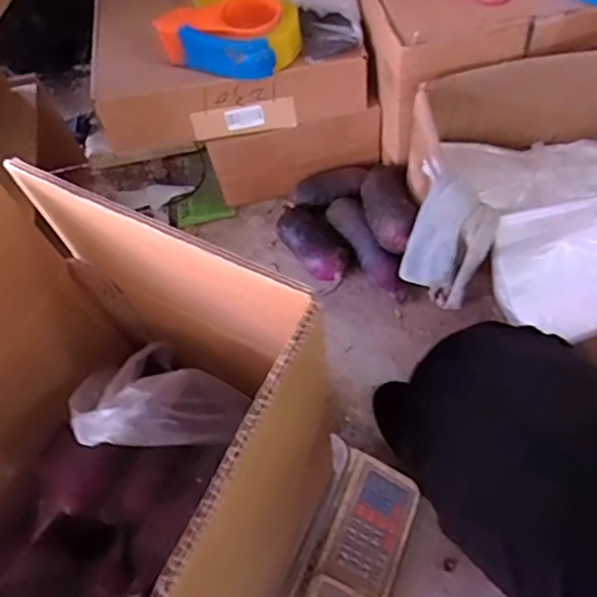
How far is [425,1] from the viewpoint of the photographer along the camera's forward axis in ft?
2.168

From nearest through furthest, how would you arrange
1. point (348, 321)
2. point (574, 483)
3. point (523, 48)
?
point (574, 483), point (523, 48), point (348, 321)

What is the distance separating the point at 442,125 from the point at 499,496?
0.496 metres

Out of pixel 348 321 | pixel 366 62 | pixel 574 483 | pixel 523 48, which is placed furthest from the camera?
pixel 348 321

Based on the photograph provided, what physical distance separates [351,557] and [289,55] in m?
0.585

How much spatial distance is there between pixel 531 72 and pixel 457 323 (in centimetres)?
33.5

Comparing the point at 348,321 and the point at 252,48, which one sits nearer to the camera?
the point at 252,48

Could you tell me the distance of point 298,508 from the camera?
24.70 inches

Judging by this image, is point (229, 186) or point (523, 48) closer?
point (523, 48)

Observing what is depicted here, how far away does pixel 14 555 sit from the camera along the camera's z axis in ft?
1.469

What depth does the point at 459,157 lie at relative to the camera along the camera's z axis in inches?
28.93

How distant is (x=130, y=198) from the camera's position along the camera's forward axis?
3.084ft

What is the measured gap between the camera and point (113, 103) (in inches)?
28.74

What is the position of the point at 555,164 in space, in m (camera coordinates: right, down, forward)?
(0.330, -0.172, 0.736)

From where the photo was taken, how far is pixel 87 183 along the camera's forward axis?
94.2cm

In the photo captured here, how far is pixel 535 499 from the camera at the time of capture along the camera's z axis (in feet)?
1.266

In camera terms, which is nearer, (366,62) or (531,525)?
(531,525)

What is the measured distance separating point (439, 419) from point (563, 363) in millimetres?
87

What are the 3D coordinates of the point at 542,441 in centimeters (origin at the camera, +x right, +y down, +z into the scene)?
(15.7, 9.1, 38.4)

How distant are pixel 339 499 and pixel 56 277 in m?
0.398

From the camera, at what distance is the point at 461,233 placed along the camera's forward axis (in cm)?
59.6

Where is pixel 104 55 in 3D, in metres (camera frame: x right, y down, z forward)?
(-0.257, -0.321, 0.757)

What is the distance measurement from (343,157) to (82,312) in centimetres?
52.0
